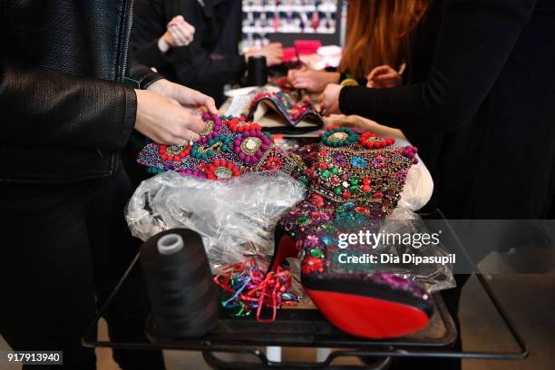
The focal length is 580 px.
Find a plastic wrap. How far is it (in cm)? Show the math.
Position in the image: (217, 211)
Edge pixels: (126, 209), (302, 199)
Apparent size = √((302 − 126)² + (209 − 199)²) = 176 px
Real size ≈ 31.6 cm
Depth = focal length × real size / apparent size = 580 × 31.6 / 176 = 104.1 cm
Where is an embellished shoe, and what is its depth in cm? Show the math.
Position in the image: (354, 209)
Edge pixels: (337, 127), (365, 335)
Apparent size = √((365 − 337)² + (335 − 127)²) = 210 px
Real size ≈ 33.7 cm
Depth = focal length × real size / apparent size = 580 × 33.7 / 210 = 93.1 cm
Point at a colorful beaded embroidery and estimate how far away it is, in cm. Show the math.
Position in the image: (218, 150)
Edge pixels: (138, 158), (279, 149)
Apparent size = √((279 − 138)² + (158 − 149)²) = 141 px
Real size ≈ 26.1 cm
Depth = focal length × real size / apparent size = 580 × 26.1 / 141 = 107.4 cm
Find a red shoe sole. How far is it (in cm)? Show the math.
Position in the image: (368, 315)
Edge pixels: (305, 291), (424, 326)
Apparent size = √((424 − 305)² + (326 − 291)²) = 124 px
Real size ≈ 16.6 cm
Depth = focal length × real size / apparent size = 580 × 16.6 / 124 = 77.6 cm
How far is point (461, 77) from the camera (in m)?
1.010
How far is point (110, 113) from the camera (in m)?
0.902
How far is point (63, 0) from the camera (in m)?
0.884
